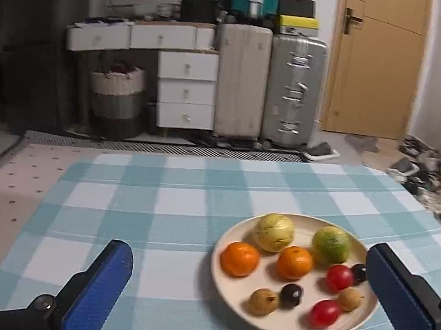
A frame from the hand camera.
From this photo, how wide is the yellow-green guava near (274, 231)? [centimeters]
5.0

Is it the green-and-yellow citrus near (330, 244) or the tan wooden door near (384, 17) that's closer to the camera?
green-and-yellow citrus

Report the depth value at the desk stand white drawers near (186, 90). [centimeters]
162.1

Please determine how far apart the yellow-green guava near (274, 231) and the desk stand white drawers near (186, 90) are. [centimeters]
145.2

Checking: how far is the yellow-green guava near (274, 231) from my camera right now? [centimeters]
32.3

